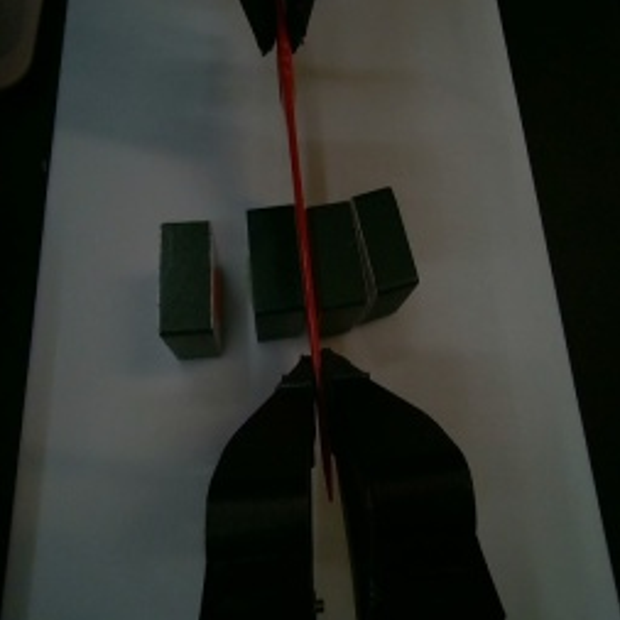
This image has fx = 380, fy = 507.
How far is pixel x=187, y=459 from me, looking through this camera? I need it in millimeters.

162 mm

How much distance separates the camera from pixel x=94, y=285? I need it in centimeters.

17.4 cm

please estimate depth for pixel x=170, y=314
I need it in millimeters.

139 mm

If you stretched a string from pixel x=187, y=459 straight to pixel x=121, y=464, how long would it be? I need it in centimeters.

2.7 cm

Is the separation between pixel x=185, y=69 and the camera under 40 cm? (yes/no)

yes

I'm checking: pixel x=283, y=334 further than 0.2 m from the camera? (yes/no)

no

